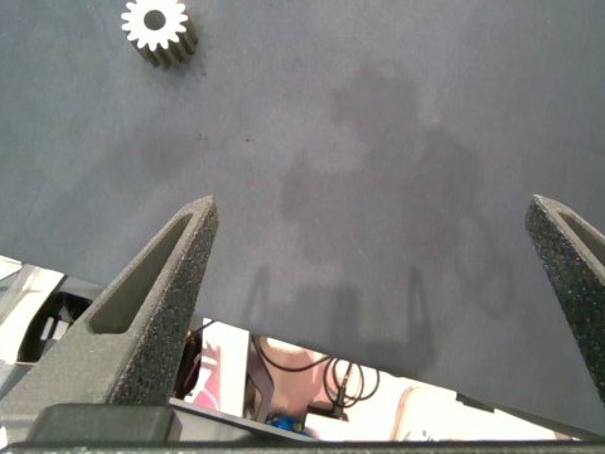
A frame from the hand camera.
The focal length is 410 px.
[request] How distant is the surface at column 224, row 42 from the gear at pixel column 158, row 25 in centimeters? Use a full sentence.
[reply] Taking depth into account, the gear at pixel column 158, row 25 and the surface at column 224, row 42 are 4.4 centimetres apart.
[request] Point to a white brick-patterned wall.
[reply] I don't see any white brick-patterned wall in this image.
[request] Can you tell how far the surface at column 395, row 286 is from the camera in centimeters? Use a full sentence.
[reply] Relative to the camera, the surface at column 395, row 286 sits at a depth of 27.4 centimetres.
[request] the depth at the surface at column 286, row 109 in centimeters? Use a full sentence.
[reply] Seen from the camera, the surface at column 286, row 109 lies at a depth of 28.8 centimetres.
